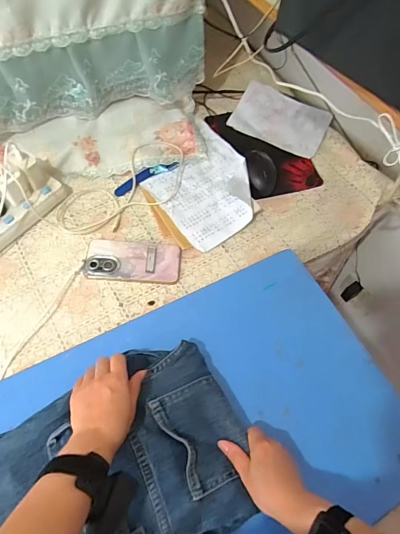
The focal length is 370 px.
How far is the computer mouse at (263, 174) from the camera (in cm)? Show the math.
Edge pixels: (257, 150), (265, 197)
Real size across the line of sight ~ 9.9 cm
Size in the image = sqrt((265 - 257)**2 + (197 - 150)**2) = 48 px
Distance from the camera = focal length * real size / size in the image = 370 * 9.9 / 48 = 76.3 cm
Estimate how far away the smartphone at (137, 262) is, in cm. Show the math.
Edge pixels: (85, 258), (180, 265)
Real size across the line of sight ~ 16.8 cm
Size in the image = sqrt((180 - 85)**2 + (265 - 258)**2) = 95 px
Distance from the camera = focal length * real size / size in the image = 370 * 16.8 / 95 = 65.4 cm
